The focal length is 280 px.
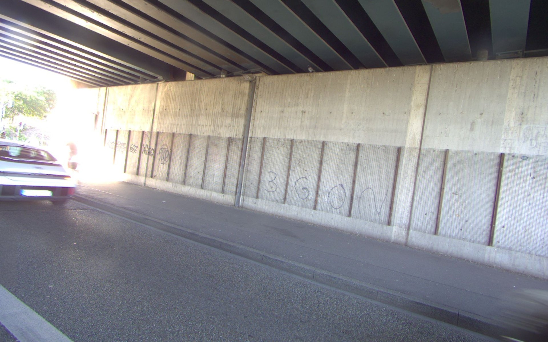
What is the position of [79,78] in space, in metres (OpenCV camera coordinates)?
(-10.99, -5.44, 15.84)

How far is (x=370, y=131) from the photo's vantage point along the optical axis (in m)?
7.73

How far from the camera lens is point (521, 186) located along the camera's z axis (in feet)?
19.9

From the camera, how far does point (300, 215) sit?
28.5 ft

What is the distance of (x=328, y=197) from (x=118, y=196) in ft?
22.3

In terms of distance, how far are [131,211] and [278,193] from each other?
428cm

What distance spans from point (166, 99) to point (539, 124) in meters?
12.4

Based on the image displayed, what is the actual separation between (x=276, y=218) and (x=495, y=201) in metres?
5.46

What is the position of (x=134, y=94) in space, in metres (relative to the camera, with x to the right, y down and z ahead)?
(-6.83, -3.93, 13.61)

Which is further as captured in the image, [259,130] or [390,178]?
[259,130]

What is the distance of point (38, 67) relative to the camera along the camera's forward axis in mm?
15260

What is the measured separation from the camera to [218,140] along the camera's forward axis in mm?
10593

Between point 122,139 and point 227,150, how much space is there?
694cm

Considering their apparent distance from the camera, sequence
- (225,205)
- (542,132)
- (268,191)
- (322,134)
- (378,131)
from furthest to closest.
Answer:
(225,205) → (268,191) → (322,134) → (378,131) → (542,132)

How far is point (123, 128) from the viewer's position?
1391cm

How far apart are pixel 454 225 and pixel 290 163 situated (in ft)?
15.2

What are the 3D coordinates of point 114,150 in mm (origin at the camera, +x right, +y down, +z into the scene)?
(-8074, -1365, 14129)

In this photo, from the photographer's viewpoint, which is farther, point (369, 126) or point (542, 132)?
point (369, 126)

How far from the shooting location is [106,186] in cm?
1142

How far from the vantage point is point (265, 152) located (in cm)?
948

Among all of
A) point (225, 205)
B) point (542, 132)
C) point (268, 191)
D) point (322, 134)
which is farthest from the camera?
point (225, 205)

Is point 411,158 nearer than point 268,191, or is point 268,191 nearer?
point 411,158

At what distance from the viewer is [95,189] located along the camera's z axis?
1024cm
